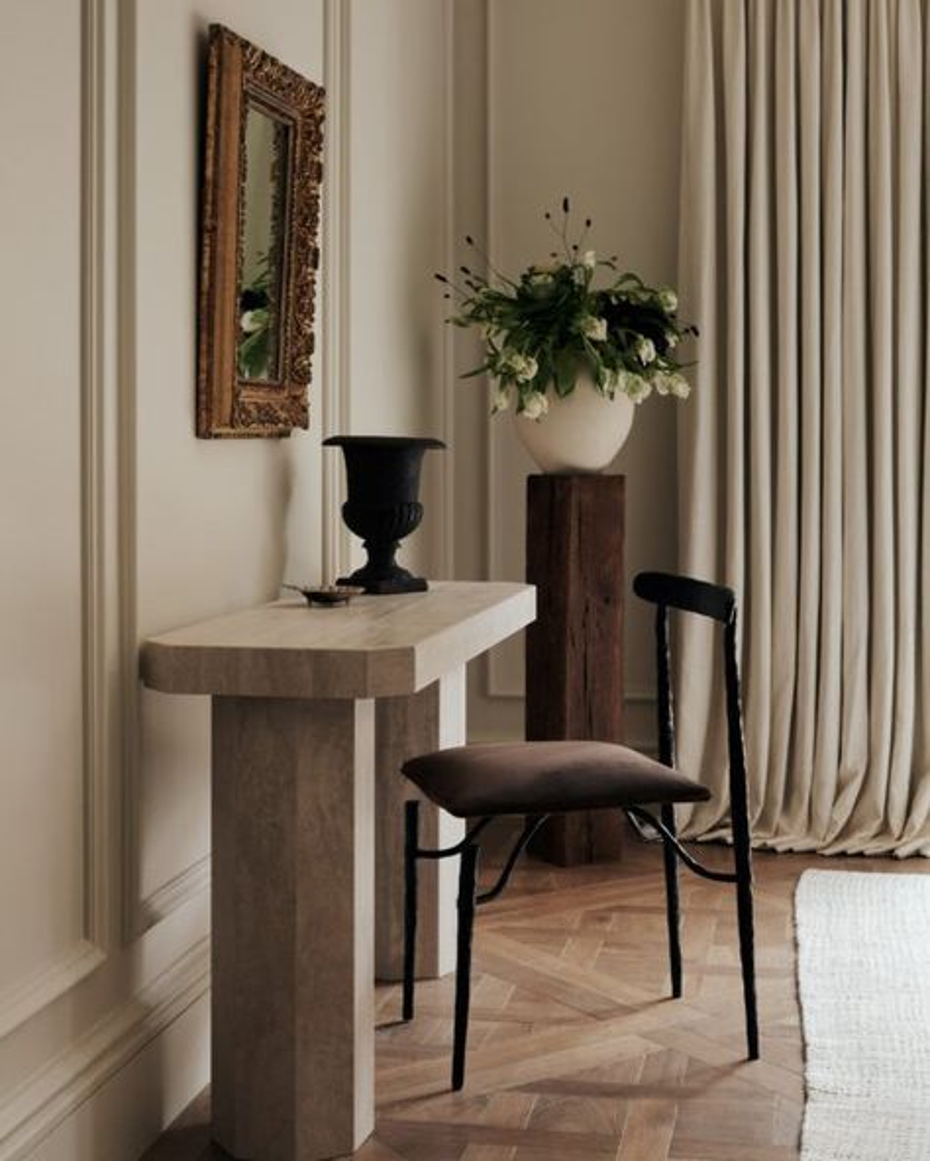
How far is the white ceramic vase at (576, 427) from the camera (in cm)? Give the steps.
Edge pixels: (516, 420), (633, 420)
Real span ≈ 30.6 cm
Apparent span = 633 − 516 = 117 px
Focal length ≈ 1850 px
Distance = focal length × real span ÷ apparent span = 1850 × 30.6 ÷ 117 = 483.8 cm
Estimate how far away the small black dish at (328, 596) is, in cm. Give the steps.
Edge pixels: (283, 589), (363, 591)
Real span ≈ 15.1 cm
Apparent span = √((363 − 283)² + (591 − 589)²) = 80 px
Distance = focal length × real span ÷ apparent span = 1850 × 15.1 ÷ 80 = 349.2 cm
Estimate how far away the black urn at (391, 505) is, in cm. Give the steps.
Edge pixels: (383, 436), (383, 595)
Real span ≈ 31.8 cm
Apparent span = 595 − 436 = 159 px
Distance = focal length × real span ÷ apparent span = 1850 × 31.8 ÷ 159 = 370.0 cm
